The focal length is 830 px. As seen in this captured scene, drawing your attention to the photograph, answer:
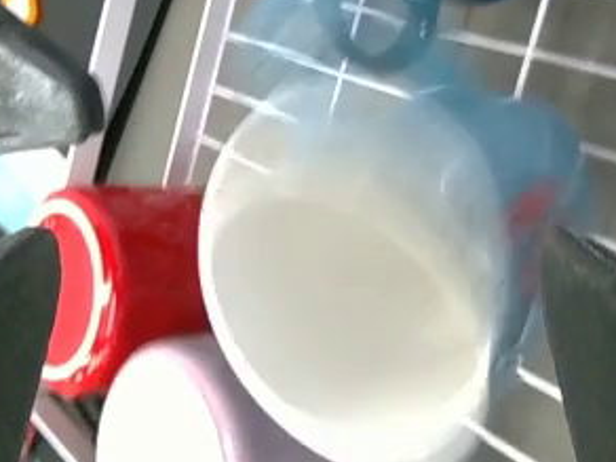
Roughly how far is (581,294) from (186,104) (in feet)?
0.986

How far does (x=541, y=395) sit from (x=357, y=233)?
0.505 feet

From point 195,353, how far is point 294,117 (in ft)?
0.328

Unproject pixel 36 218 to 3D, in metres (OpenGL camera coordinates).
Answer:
(-0.112, 0.006, -0.344)

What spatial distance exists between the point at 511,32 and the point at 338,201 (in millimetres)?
168

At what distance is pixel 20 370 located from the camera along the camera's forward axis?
13.2cm

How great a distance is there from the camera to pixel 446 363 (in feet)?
0.649

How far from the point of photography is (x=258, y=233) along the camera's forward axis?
0.706 ft

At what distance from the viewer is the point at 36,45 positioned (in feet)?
0.555

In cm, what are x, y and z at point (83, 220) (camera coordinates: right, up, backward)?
(-8.6, 0.5, -32.0)

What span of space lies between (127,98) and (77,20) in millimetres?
87

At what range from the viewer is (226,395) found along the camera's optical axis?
0.871 ft

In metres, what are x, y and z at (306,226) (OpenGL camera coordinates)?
(0.000, 0.002, -0.212)

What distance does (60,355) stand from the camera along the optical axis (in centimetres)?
32.9

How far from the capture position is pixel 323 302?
0.703ft

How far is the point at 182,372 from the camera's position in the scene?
27.2 cm

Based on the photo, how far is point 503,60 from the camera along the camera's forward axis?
339 mm
